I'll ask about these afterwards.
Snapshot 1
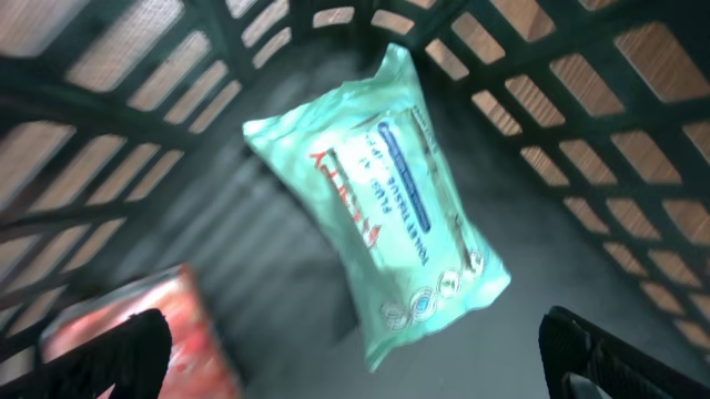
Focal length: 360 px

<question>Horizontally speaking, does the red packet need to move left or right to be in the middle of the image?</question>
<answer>right</answer>
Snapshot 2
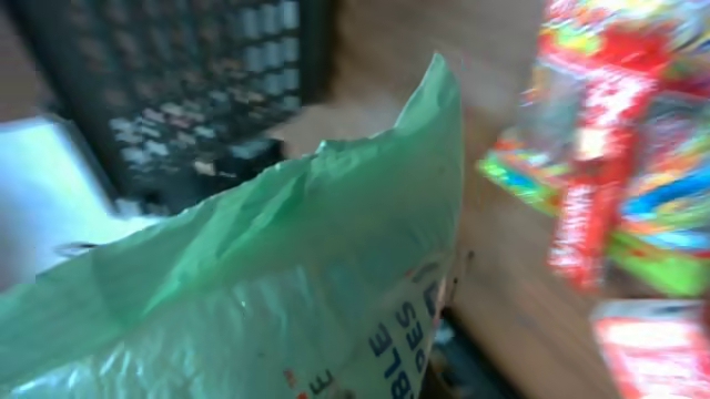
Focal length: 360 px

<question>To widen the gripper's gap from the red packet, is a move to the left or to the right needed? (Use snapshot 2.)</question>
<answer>left</answer>
